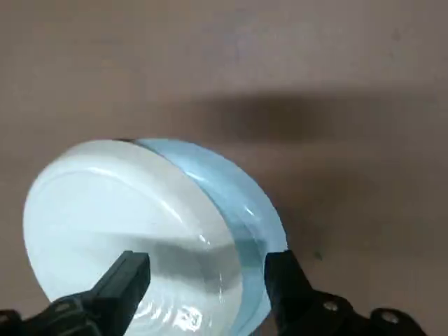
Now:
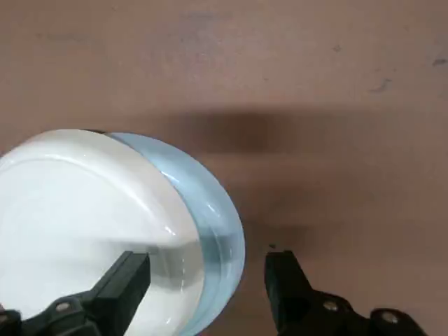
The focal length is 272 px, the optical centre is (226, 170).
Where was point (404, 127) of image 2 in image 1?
out of view
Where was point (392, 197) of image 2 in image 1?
out of view
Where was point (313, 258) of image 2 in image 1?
[362, 270]
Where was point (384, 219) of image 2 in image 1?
out of view
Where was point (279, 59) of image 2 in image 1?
[326, 54]
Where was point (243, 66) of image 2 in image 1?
[285, 64]
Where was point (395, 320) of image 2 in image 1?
on the gripper
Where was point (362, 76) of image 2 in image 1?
[426, 68]
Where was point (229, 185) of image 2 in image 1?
[270, 192]
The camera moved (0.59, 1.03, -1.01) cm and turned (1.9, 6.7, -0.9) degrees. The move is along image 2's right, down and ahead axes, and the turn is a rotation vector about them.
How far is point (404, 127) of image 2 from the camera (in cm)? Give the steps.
Same point in image 1: out of view, so can't triangulate
Depth ≈ 17.5 cm
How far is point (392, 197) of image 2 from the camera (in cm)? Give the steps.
Same point in image 1: out of view, so can't triangulate
Depth ≈ 18.8 cm
